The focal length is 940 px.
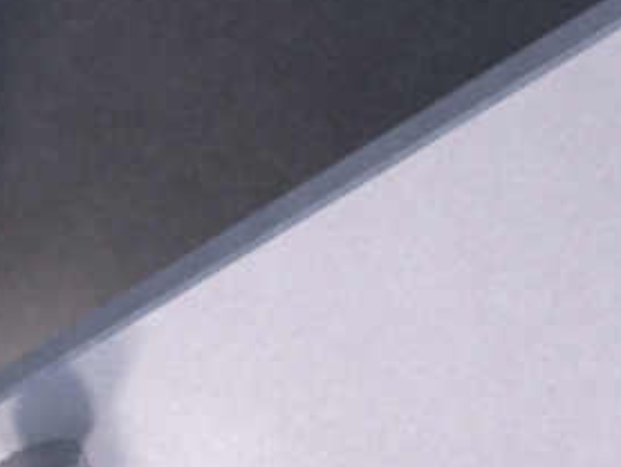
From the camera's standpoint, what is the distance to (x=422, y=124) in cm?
26.4

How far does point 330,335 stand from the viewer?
262 mm

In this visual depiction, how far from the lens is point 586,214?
0.26 m

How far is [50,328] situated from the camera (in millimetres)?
1143

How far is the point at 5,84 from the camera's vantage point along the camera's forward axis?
1.06 m

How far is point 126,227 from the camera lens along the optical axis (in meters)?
1.12

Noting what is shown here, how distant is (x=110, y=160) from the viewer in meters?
1.10

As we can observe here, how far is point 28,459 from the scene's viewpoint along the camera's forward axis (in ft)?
0.83

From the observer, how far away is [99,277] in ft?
3.71
